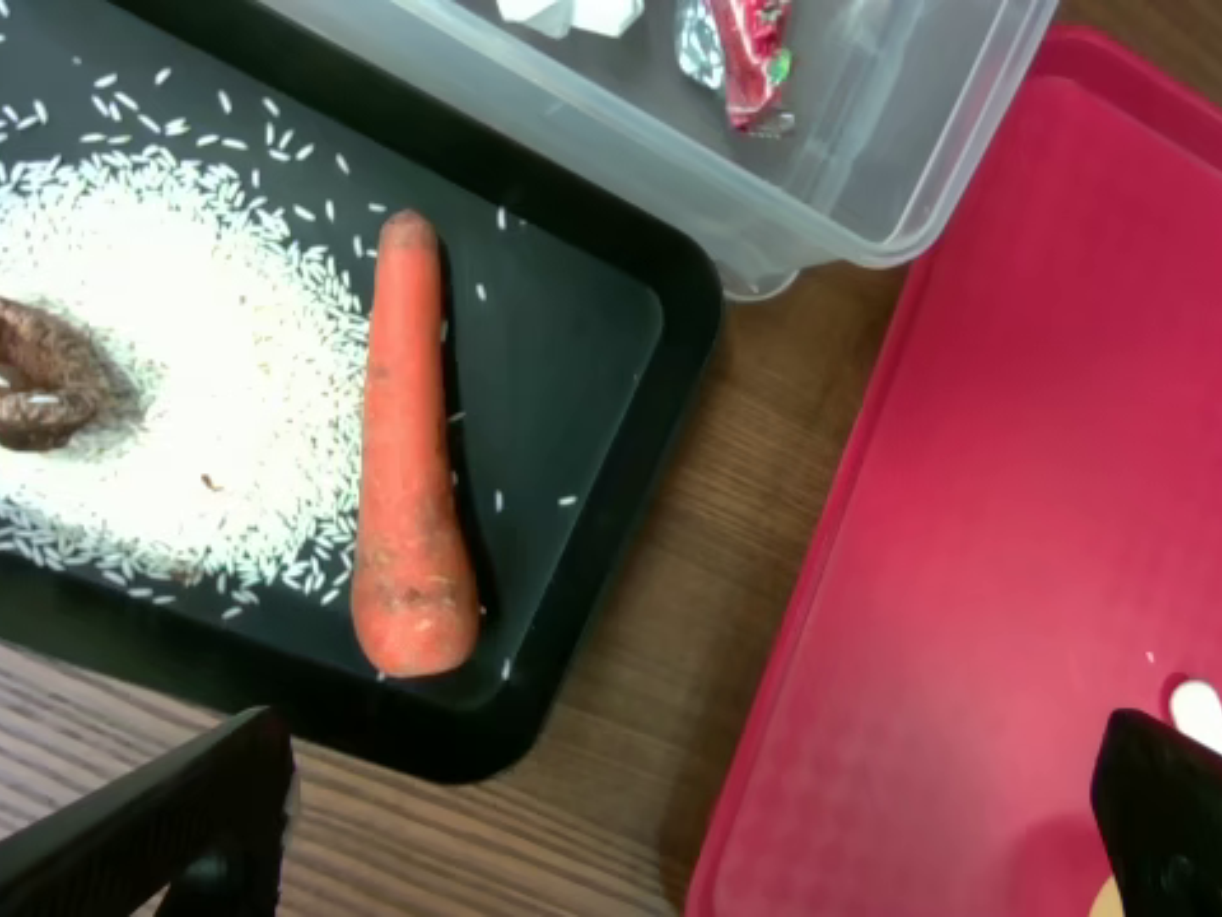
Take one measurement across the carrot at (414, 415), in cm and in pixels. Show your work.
Actual size ≈ 14.5 cm
Endpoints: (414, 215), (414, 676)
Size in the image = 676 - 215 = 461 px
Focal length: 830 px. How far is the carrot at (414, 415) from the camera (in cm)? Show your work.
Depth = focal length * actual size / size in the image = 830 * 14.5 / 461 = 26.1 cm
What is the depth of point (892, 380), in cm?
32.8
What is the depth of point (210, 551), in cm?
26.1
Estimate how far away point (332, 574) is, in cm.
27.2
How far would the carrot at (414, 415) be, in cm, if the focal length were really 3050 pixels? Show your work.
Depth = focal length * actual size / size in the image = 3050 * 14.5 / 461 = 95.9 cm
